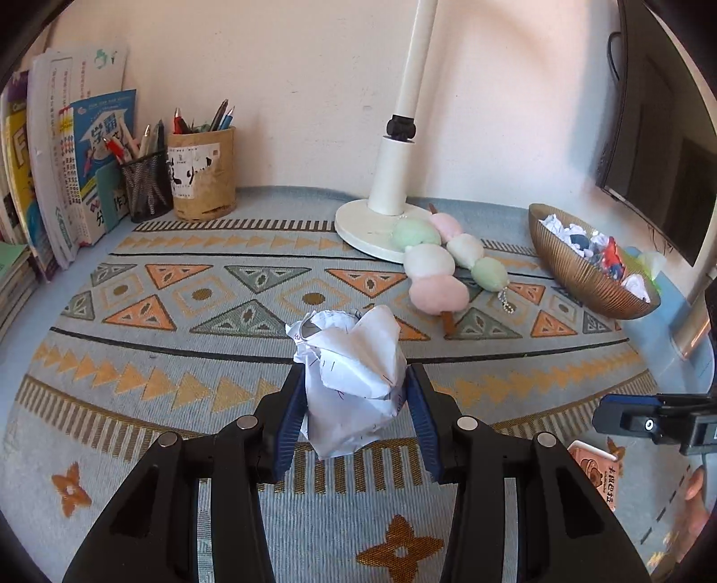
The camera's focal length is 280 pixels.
1. what is distance of the cork pen holder at (201,175) to the camera
In cm, please. Return JSON.
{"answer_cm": 27.4}
2. What's the range from the camera to the crumpled white paper ball at (352,372)? In cm, please. Return JSON.
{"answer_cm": 9.8}
3. how much farther is the plush dango skewer at (441,264) compared to point (261,417)
In cm, please. Return JSON.
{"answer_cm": 16.2}
